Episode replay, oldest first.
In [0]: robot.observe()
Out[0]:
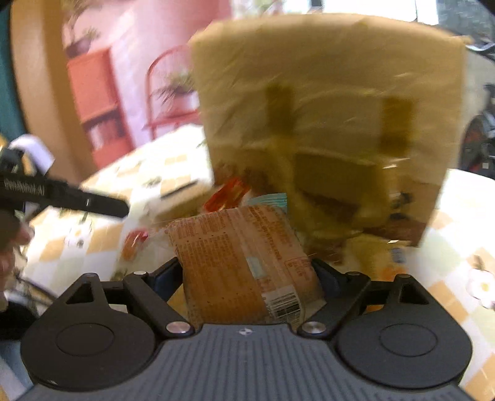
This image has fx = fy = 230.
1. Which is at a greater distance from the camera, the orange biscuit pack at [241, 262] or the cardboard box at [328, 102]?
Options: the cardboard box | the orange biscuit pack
the cardboard box
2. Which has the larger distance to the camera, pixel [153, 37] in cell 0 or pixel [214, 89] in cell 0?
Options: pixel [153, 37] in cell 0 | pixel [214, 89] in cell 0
pixel [153, 37] in cell 0
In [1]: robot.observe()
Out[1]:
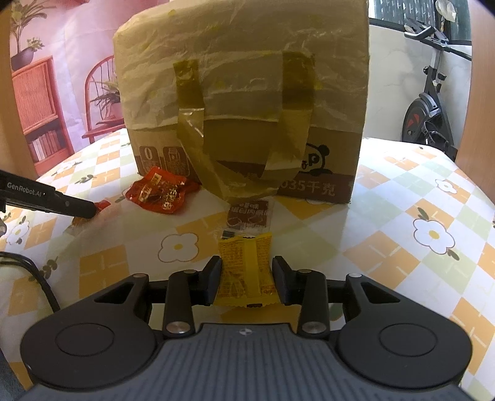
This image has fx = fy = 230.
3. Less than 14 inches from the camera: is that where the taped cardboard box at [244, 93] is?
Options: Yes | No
Yes
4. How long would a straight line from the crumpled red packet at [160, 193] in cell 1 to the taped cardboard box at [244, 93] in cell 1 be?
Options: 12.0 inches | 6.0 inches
6.0 inches
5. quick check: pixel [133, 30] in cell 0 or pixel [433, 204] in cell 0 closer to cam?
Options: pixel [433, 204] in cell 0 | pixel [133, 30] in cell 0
pixel [433, 204] in cell 0
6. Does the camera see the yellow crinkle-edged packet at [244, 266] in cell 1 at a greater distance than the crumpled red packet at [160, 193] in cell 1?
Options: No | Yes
No
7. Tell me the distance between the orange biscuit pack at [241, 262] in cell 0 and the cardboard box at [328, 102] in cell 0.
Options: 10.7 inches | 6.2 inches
6.2 inches
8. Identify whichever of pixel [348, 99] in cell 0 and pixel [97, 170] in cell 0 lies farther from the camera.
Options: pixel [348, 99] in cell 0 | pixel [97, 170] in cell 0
pixel [97, 170] in cell 0
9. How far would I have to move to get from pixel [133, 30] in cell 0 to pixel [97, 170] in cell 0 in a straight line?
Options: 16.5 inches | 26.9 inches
26.9 inches
